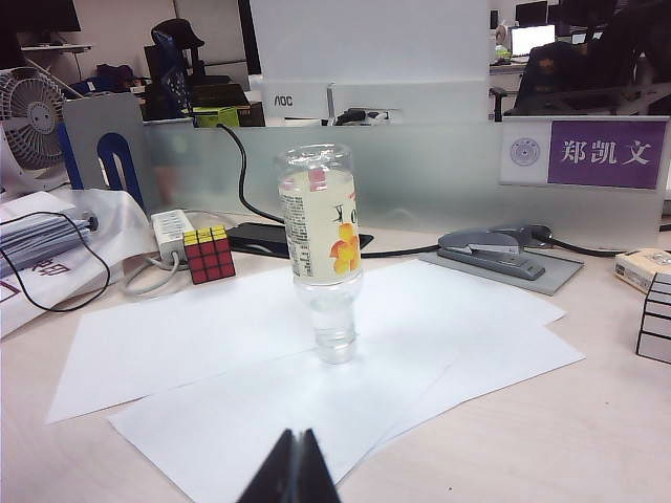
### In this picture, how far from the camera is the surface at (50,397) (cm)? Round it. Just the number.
45

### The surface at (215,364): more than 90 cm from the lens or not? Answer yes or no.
No

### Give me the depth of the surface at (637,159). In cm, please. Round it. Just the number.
56

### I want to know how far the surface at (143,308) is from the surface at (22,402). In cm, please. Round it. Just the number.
17

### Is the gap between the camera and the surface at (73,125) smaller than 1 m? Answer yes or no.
Yes

